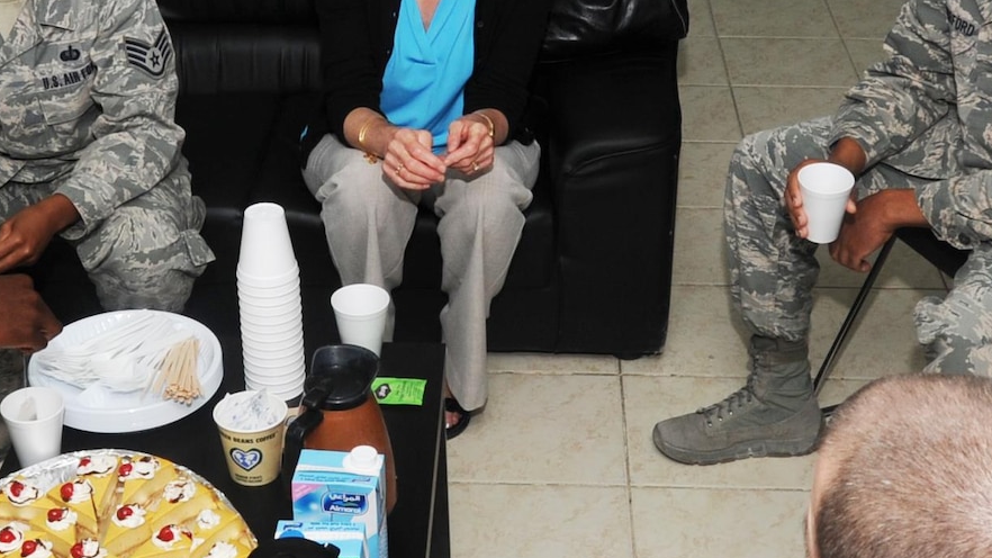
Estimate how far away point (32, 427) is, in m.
2.113
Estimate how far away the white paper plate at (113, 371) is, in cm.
225.8
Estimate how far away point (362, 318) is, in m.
2.359
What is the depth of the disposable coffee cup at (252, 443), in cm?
207.6
